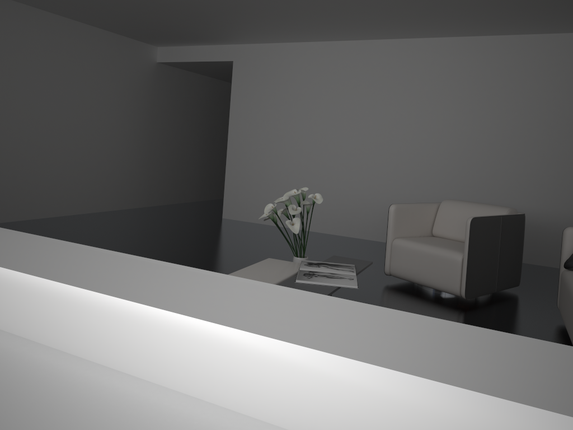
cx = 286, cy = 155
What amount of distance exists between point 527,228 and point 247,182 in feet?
11.7

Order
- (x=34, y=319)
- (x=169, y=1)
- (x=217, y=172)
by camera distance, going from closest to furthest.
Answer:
(x=34, y=319)
(x=169, y=1)
(x=217, y=172)

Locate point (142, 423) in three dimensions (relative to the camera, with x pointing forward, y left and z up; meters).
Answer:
(0.34, 0.10, -0.18)

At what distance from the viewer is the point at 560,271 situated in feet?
11.3

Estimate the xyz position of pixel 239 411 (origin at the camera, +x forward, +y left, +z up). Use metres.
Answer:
(0.36, 0.03, -0.19)

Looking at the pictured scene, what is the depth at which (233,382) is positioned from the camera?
0.36 m

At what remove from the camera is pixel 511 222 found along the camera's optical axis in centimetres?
397

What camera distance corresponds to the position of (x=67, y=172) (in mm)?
6326

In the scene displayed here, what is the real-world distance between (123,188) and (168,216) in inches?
35.9

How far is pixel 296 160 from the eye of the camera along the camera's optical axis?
660 centimetres

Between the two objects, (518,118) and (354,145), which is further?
(354,145)

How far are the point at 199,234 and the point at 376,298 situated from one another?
264cm

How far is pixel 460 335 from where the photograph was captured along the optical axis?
0.38 metres

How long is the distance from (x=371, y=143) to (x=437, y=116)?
86 cm

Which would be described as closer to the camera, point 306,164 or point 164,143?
point 306,164

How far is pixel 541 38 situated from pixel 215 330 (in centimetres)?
589

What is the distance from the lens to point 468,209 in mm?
4294

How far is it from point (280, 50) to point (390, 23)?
185cm

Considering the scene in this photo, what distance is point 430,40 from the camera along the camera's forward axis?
586cm

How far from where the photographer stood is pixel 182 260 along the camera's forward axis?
4.43 meters

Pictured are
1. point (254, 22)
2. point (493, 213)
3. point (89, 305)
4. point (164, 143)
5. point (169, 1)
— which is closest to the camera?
point (89, 305)

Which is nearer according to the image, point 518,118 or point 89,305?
point 89,305

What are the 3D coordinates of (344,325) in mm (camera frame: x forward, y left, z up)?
(384, -46, -132)
